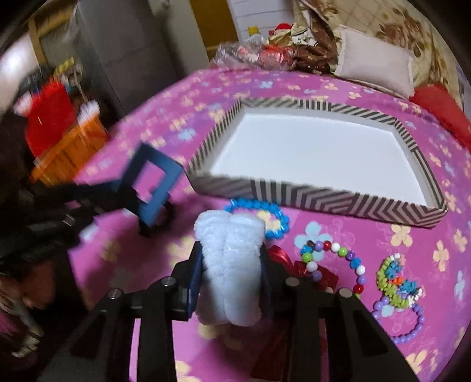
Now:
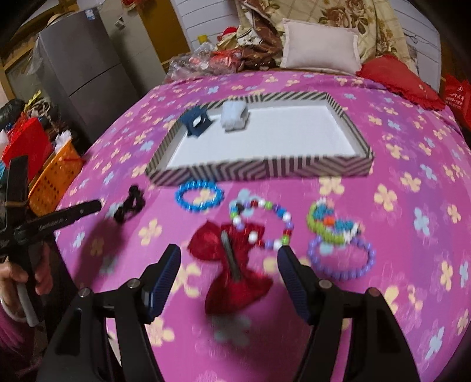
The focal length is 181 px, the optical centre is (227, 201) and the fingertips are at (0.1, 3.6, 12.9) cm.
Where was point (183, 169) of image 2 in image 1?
[244, 181]
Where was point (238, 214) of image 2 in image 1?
[311, 256]
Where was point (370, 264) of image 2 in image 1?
[418, 329]
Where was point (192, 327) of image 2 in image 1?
[225, 380]
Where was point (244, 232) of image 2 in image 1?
[320, 281]
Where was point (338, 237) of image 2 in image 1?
[405, 303]
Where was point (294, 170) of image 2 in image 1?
[377, 212]
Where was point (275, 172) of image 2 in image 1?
[357, 211]
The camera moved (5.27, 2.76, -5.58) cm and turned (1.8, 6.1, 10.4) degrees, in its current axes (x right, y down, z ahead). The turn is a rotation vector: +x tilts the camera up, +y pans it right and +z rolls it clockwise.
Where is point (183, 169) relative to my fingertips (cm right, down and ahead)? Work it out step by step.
Match in image 1: (244, 181)
Lens distortion: small
Without the rotation = (244, 181) rotated by (-1.8, -6.1, -10.4) degrees = (221, 186)
Shift in x = 221 − 183 = 38 px
Pixels from centre = 221 − 227 = -6 px
Depth = (focal length × move right − pixels from centre × move ahead) / shift = (181 × 5.27 − (-6) × (-5.58)) / 38 = (953.87 − 33.48) / 38 = 920.39 / 38 = 24.2 cm
Right of the camera ≈ -6.1 cm
Down from the camera ≈ -4.4 cm
Offset = (right, down, depth) − fingertips = (-6.1, -4.4, 24.2) − (0.1, 3.6, 12.9) = (-6.2, -8.0, 11.3) cm
Would closing now pinch that exact spot? no
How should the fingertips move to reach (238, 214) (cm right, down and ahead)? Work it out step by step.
Match in image 1: (311, 256)
Lens distortion: too large to triangulate
Depth by eye ≈ 20.6 cm
Right of the camera = (x − centre x) × depth / focal length = (238 − 227) × 20.6 / 181 = 1.3 cm
Down from the camera = (y − centre y) × depth / focal length = (214 − 201) × 20.6 / 181 = 1.5 cm
Offset = (right, down, depth) − fingertips = (1.3, 1.5, 20.6) − (0.1, 3.6, 12.9) = (1.2, -2.1, 7.7) cm
Would closing now pinch that exact spot? no
